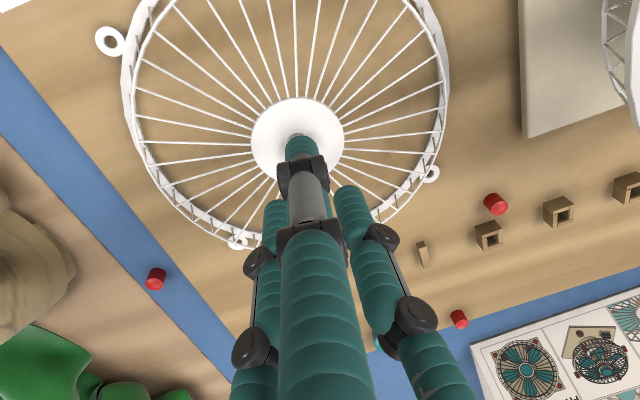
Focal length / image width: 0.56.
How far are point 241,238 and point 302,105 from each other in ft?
0.504

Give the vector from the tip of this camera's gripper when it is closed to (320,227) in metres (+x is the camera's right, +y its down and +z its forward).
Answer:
(0.004, 0.007, -0.077)

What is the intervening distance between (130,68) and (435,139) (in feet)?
0.745

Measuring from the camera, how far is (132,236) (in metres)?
0.330

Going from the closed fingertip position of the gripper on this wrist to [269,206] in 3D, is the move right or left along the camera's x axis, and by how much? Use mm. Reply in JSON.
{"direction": "left", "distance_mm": 21}

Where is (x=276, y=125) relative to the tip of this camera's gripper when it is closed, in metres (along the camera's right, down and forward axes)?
(-0.023, -0.046, 0.049)

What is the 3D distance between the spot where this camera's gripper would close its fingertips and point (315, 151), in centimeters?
2.7

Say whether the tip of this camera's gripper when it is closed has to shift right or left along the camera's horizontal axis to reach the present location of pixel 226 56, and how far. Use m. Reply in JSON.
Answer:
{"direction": "left", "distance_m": 0.060}

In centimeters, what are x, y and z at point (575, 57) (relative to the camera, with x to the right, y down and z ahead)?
(18.5, -10.3, 26.5)

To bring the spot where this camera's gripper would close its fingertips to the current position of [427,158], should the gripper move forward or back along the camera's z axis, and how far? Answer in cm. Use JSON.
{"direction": "forward", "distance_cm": 13.0}

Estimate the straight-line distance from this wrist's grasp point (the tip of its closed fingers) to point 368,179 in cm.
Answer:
14.8

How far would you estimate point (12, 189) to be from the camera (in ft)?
0.960

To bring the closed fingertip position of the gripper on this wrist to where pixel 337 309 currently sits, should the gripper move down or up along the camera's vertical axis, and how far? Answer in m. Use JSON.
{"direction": "down", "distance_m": 0.020}

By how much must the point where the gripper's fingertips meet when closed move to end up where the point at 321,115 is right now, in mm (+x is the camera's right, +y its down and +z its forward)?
(5, -52, 49)

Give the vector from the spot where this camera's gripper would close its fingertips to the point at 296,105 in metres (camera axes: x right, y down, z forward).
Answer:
(-0.010, -0.057, 0.044)

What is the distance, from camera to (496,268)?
39.5cm

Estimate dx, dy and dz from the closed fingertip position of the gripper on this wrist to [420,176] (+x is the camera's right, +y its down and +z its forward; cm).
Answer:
(9.0, -2.0, 13.9)

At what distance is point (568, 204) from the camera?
13.40 inches

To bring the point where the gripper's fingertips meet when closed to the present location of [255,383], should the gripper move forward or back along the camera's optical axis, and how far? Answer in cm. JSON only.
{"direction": "back", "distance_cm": 6.2}
